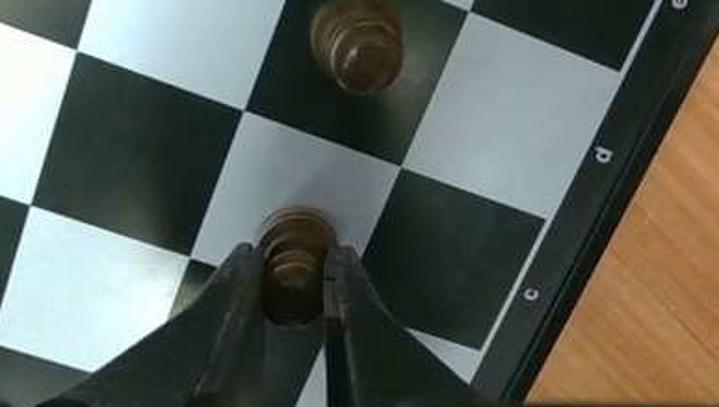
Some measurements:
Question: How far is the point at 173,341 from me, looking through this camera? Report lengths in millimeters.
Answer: around 96 mm

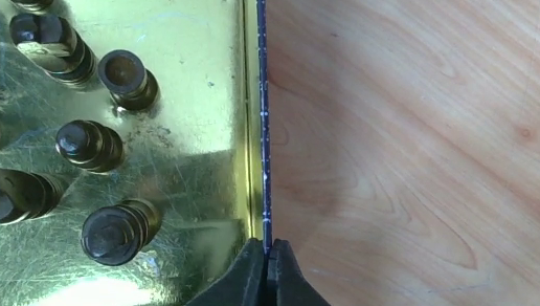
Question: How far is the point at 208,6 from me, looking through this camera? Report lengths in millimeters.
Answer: around 183 mm

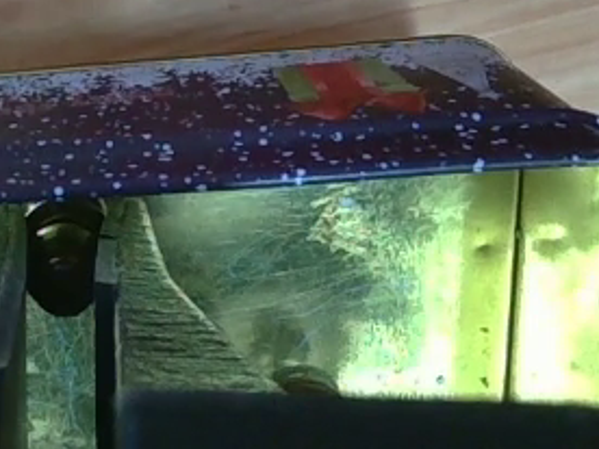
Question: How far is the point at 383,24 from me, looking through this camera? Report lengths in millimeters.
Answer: around 211 mm

